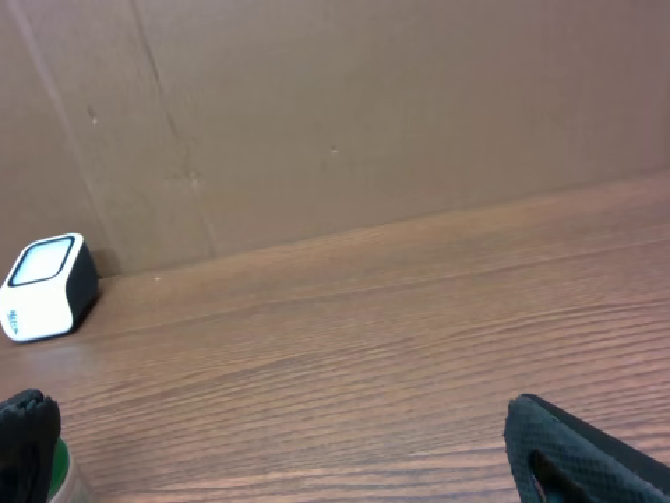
measured depth of the plain cardboard wall at (337, 113) = 22.7 inches
the point at (277, 445) or the point at (500, 254) in front = The point at (277, 445)
real distance the plain cardboard wall at (337, 113) to the point at (180, 23) = 8.5 inches
the point at (434, 428) depth = 12.6 inches
the point at (596, 418) range from camera = 12.1 inches
the point at (363, 175) depth estimate = 24.2 inches
